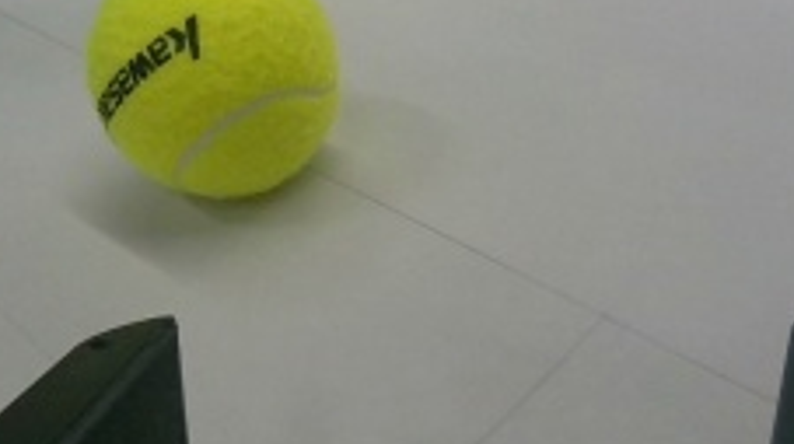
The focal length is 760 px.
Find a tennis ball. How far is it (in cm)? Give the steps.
Pixel: (211, 54)
Endpoints: (89, 69), (334, 69)
Size in pixels = 334 − 89 = 245 px
Actual size ≈ 6.1 cm
Depth = focal length × actual size / size in pixels = 760 × 6.1 / 245 = 18.9 cm
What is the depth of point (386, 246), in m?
0.202
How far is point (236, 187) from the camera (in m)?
0.203
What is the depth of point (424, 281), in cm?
19.2
